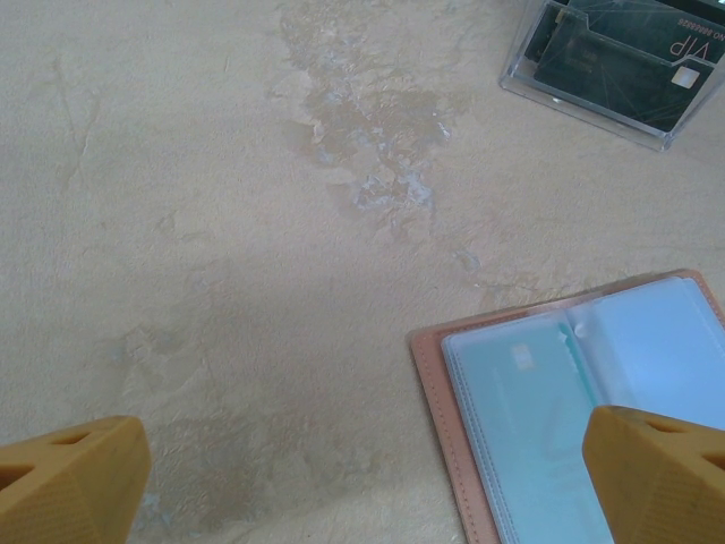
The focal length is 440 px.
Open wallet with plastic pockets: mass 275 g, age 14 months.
Input: Estimate the camera's range to the card holder at pixel [428, 385]. In inches, please. Leave out the unit.
Output: 7.6
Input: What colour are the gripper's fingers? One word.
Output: Yellow
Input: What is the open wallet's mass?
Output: The open wallet's mass is 275 g.
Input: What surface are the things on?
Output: A worn, peeling beige surface
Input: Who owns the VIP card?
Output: I can't tell from the photo who owns the VIP card.
